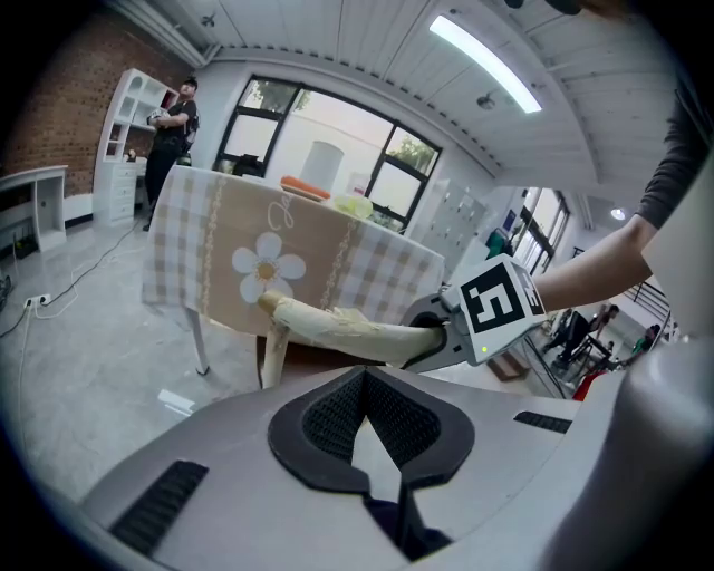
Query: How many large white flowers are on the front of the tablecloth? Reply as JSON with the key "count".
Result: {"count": 1}
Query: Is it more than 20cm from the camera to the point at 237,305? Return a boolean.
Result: True
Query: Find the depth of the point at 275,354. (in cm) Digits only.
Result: 18.8
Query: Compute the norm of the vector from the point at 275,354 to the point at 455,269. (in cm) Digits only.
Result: 311.0
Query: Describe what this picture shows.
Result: A wide-angle view from a gripper shows a bright room with a cloth-covered table, a person standing by a white shelf unit, and an arm reaching in from the right with a second gripping device.
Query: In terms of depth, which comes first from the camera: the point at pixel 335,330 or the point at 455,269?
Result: point at pixel 335,330
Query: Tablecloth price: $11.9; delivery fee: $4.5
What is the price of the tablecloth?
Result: The tablecloth costs $11.9.
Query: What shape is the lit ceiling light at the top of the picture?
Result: It is a long, narrow strip.
